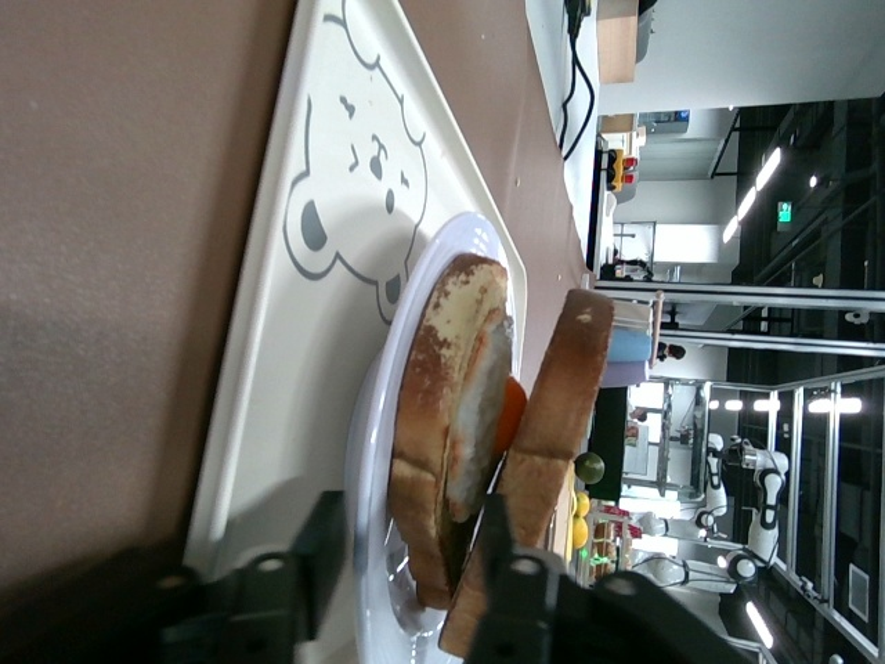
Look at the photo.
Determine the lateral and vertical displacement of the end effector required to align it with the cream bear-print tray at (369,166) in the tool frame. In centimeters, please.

2.1 centimeters left and 12.7 centimeters up

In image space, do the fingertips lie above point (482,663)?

Yes

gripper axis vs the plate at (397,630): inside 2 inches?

Yes

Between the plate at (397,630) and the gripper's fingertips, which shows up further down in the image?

The plate at (397,630)

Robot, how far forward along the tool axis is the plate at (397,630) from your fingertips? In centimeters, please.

Approximately 1.5 centimeters

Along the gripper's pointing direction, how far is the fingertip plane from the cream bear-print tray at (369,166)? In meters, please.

Approximately 0.064 meters

